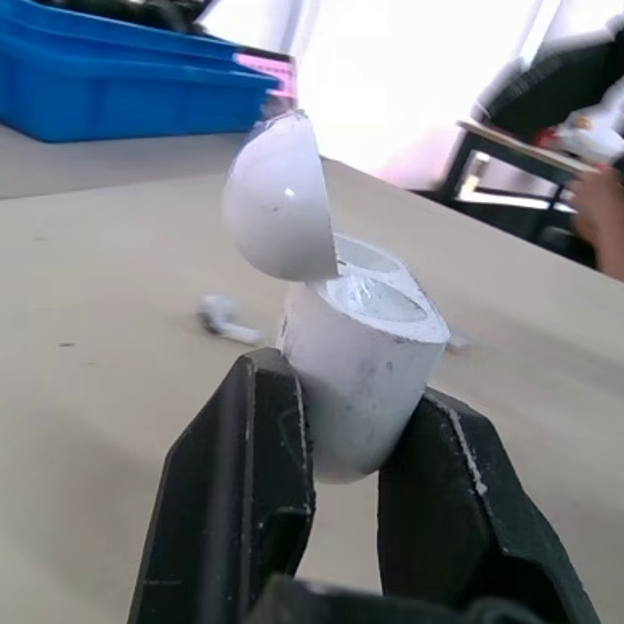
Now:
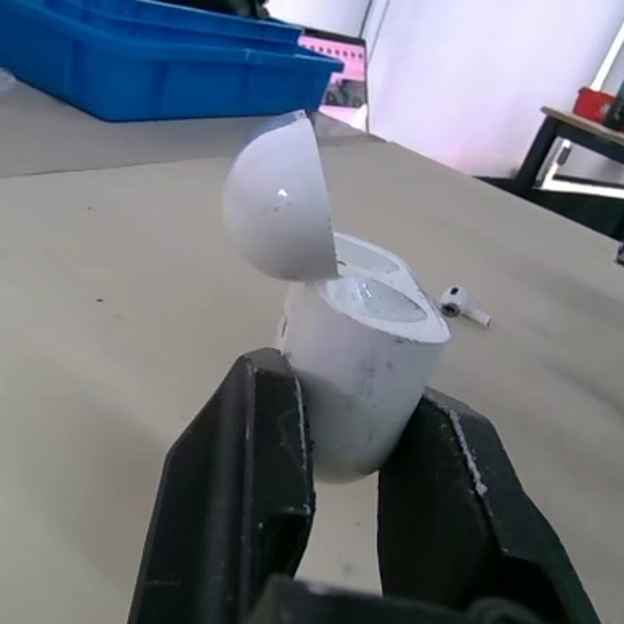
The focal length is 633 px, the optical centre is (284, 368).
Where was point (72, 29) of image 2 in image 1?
[5, 44]
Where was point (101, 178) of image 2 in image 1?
[47, 203]
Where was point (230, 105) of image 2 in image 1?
[170, 123]
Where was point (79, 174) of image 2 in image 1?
[22, 199]
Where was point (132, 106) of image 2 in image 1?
[70, 125]
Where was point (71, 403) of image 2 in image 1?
[55, 461]
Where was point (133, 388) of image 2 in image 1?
[122, 439]
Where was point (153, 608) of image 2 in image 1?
on the gripper
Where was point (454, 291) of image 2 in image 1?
hidden
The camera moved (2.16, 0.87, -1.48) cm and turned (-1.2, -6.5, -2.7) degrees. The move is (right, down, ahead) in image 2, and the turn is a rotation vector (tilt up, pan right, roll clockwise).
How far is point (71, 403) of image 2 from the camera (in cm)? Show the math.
Match in image 1: (55, 461)
Lens distortion: small
With the camera's turn undone = (55, 461) rotated by (1.2, 6.5, 2.7) degrees = (130, 436)
Parallax in x = 130 - 71 = 59 px
Pixels from centre = 130 - 284 = -154 px
Depth = (focal length × move right - pixels from centre × move ahead) / parallax = (633 × 2.16 - (-154) × (-1.48)) / 59 = (1367.28 - 227.92) / 59 = 1139.36 / 59 = 19.3 cm
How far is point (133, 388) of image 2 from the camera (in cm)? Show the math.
Match in image 1: (122, 439)
Lens distortion: small
With the camera's turn undone = (122, 439) rotated by (1.2, 6.5, 2.7) degrees = (194, 418)
Parallax in x = 194 - 133 = 61 px
Pixels from centre = 194 - 284 = -90 px
Depth = (focal length × move right - pixels from centre × move ahead) / parallax = (633 × 2.16 - (-90) × (-1.48)) / 61 = (1367.28 - 133.2) / 61 = 1234.08 / 61 = 20.2 cm
